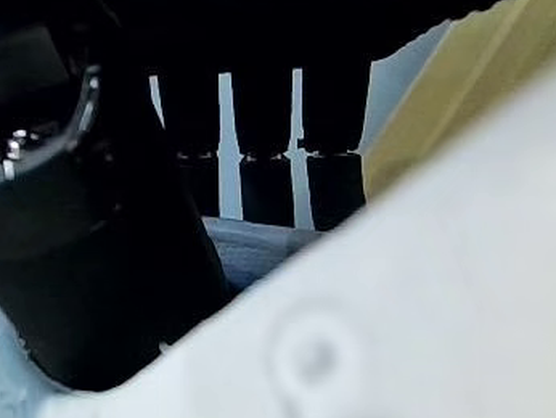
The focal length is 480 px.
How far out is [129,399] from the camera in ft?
0.21

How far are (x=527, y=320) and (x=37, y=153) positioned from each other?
0.05m

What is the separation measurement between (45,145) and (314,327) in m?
0.04

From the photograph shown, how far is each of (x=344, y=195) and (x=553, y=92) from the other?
0.07 metres

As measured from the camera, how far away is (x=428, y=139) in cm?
20.4

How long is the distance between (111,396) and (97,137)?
3.9 cm

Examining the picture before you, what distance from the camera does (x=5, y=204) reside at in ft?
0.15

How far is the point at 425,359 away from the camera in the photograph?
2.00 inches

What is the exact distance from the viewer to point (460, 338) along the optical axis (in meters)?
0.05

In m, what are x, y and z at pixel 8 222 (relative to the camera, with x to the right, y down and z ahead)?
(-0.028, 0.001, 0.048)

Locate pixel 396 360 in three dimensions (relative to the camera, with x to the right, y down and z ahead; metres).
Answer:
(0.012, 0.015, 0.051)

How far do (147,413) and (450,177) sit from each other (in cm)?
5.0

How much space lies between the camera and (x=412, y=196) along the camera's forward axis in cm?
6.6

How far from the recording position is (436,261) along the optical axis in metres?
0.06

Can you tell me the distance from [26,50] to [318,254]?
4.2cm

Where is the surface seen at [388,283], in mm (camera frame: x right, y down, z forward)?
(12, 8, 57)

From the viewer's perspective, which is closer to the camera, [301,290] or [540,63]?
[301,290]

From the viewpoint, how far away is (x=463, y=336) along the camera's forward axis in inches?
2.00

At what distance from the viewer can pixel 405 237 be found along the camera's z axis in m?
0.06

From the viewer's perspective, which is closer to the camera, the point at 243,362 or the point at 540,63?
the point at 243,362
